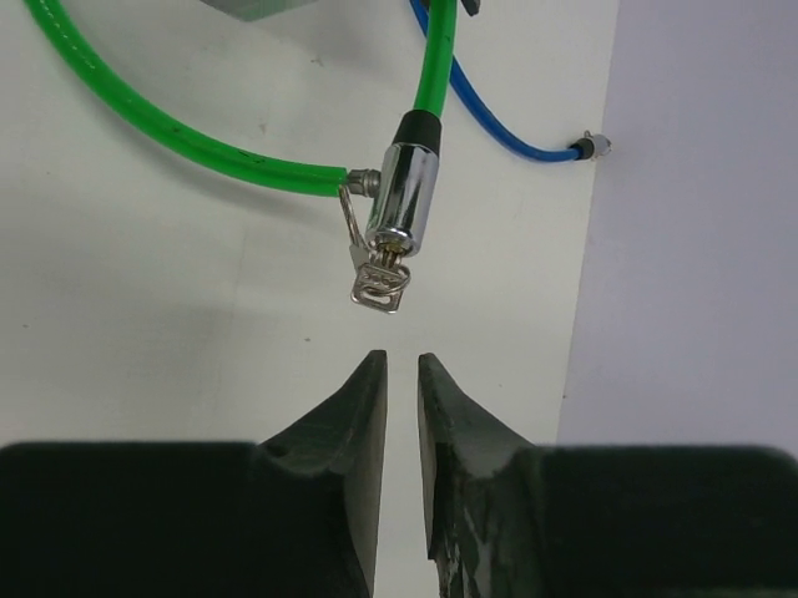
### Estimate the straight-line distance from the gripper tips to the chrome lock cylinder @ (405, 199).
0.064 metres

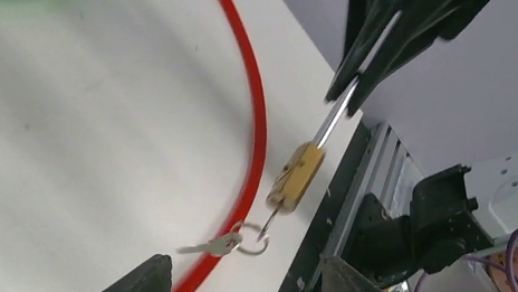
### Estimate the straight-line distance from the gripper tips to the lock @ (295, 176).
0.045 metres

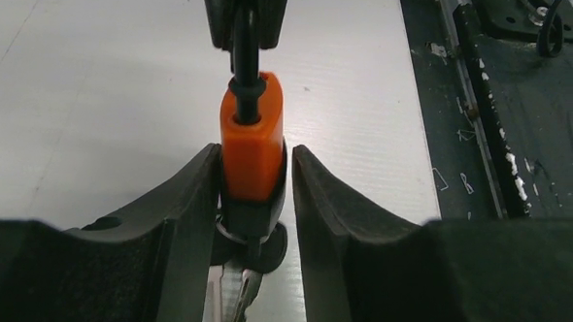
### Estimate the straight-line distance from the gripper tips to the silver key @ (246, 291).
0.059 metres

